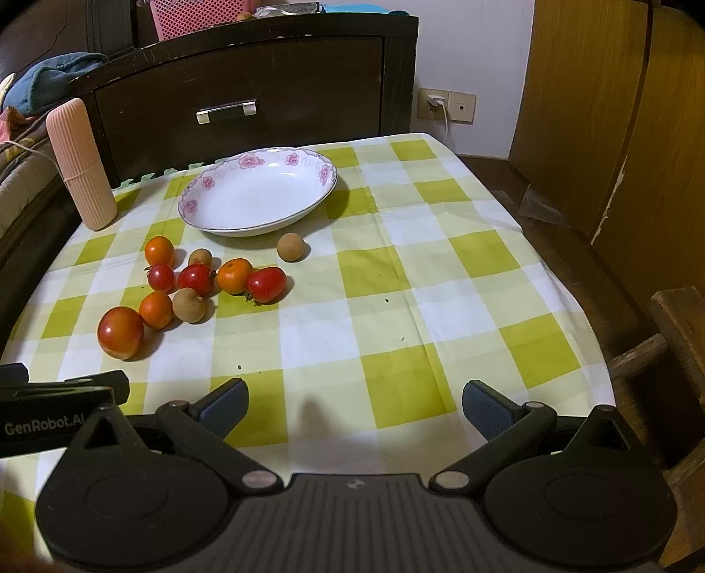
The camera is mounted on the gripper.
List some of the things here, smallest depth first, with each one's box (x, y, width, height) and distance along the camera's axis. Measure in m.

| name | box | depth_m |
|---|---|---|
| red tomato | [97, 306, 47, 54] | 0.202 |
| red tomato | [246, 267, 40, 36] | 0.254 |
| red tomato | [178, 263, 37, 34] | 0.257 |
| red tomato | [147, 264, 27, 28] | 0.261 |
| white floral plate | [178, 147, 159, 90] | 0.368 |
| dark wooden headboard | [72, 13, 346, 173] | 0.377 |
| white plug | [427, 93, 19, 14] | 0.732 |
| wall power socket | [417, 89, 59, 34] | 0.767 |

